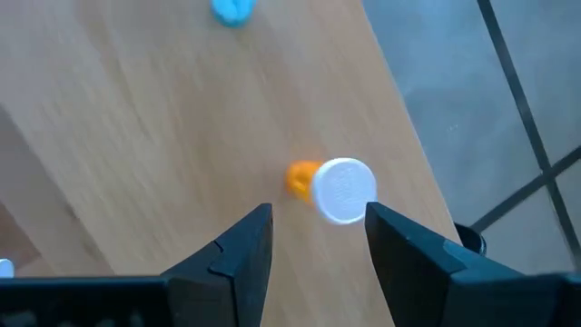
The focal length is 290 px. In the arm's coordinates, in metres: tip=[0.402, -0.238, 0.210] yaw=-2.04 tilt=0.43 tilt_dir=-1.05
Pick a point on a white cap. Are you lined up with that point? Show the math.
White cap: pixel (343, 186)
Spot straight below the gripper: (321, 213)
Offset right in the picture: about 0.010 m
Offset up in the picture: about 0.009 m
Picture right, in the arm's axes = (cos(yaw), sin(yaw)) = (cos(-2.04), sin(-2.04)) = (-0.452, -0.892)
Picture up, in the arm's axes = (-sin(yaw), cos(yaw)) = (0.892, -0.452)
Move = offset right * picture right + offset up * picture up = 0.010 * (-0.452, -0.892) + 0.009 * (0.892, -0.452) = (0.004, -0.013) m
New position = tip + move = (0.402, -0.238) + (0.004, -0.013) = (0.406, -0.251) m
Length of the move = sqrt(0.004^2 + (-0.013)^2) = 0.014 m
Lined up (within 0.02 m)? 0.014 < 0.02, so yes
